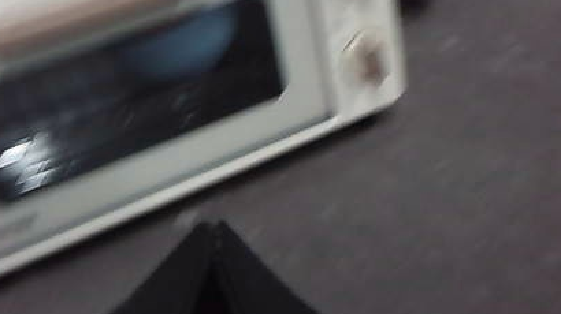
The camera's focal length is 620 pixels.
How far am I from the tan handle, measured at the fingertips?
Answer: 25.3 cm
